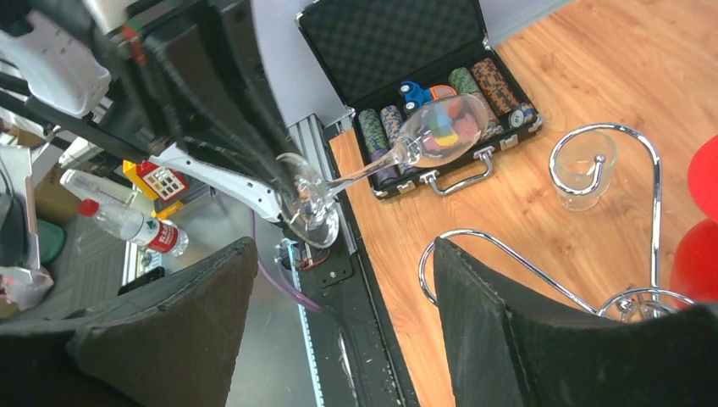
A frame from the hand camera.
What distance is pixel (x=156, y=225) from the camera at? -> Looks like 76.2 cm.
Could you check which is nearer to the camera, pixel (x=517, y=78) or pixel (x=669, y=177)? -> Closer: pixel (x=669, y=177)
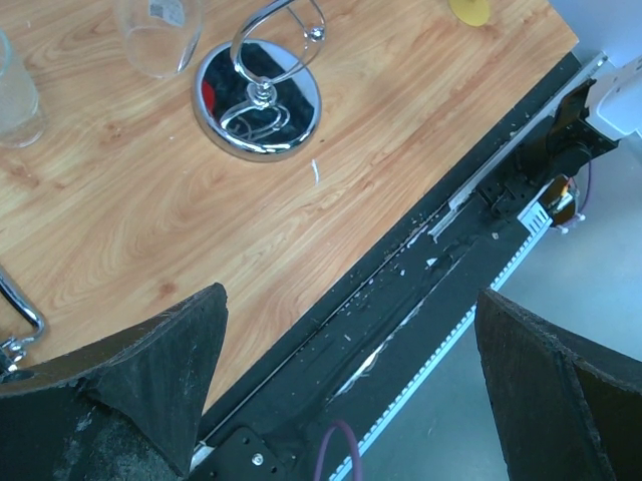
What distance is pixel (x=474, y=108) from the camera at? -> Looks like 61.1 cm.
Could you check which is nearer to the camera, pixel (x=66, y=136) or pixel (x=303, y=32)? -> Closer: pixel (x=66, y=136)
